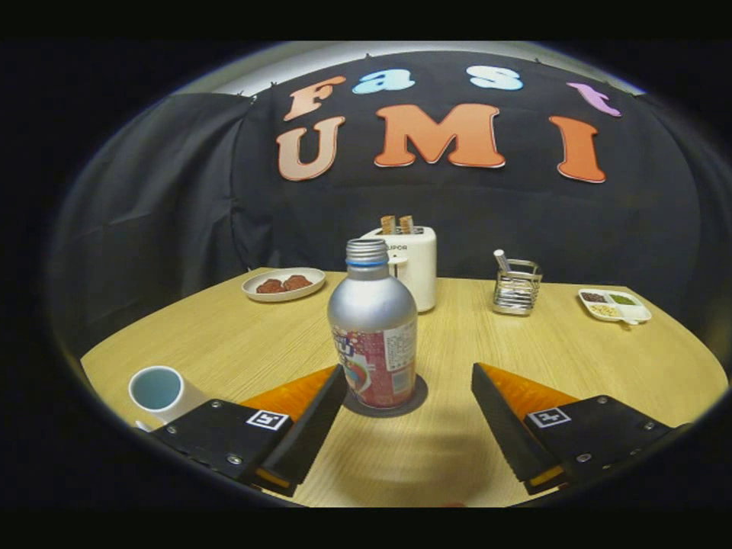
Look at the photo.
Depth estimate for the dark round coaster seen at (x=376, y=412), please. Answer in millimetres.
Approximately 207 millimetres.

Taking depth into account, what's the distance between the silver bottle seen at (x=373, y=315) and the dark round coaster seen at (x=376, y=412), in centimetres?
It's about 13.1 centimetres.

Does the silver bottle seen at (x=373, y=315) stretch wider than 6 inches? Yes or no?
no

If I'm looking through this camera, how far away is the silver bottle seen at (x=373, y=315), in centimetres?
Approximately 16.6 centimetres.

